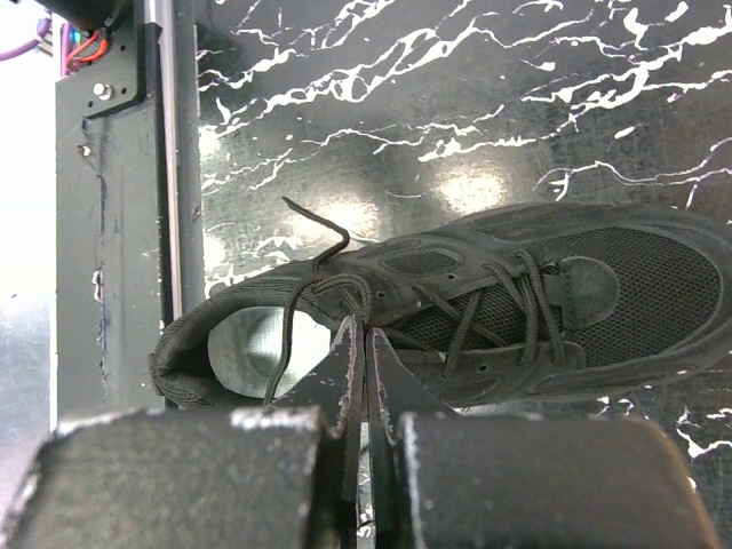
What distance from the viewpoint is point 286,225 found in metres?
0.32

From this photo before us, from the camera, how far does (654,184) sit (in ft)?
0.78

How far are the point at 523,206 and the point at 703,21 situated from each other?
0.14 meters

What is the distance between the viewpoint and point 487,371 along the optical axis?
174mm

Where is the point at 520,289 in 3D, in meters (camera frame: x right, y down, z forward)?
(0.061, 0.004, 0.181)

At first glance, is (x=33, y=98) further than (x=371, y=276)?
Yes

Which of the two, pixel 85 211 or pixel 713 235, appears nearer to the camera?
pixel 713 235

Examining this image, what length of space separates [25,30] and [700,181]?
595 millimetres

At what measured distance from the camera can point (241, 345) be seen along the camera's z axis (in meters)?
0.26

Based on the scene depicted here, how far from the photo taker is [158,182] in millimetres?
365

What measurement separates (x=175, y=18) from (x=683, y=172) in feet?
1.30

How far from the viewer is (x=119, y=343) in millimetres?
362

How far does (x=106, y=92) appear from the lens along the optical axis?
385 millimetres

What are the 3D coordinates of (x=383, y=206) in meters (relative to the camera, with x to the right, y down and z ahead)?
(0.009, -0.047, 0.292)

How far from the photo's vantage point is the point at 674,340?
0.17 metres

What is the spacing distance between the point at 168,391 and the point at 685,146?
0.28 m

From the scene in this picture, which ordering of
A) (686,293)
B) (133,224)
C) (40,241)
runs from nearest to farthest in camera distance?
1. (686,293)
2. (133,224)
3. (40,241)

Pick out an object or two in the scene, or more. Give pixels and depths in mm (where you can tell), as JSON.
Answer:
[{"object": "thin black lace", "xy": [334, 283]}, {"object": "pale insole", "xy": [246, 349], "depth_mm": 255}]
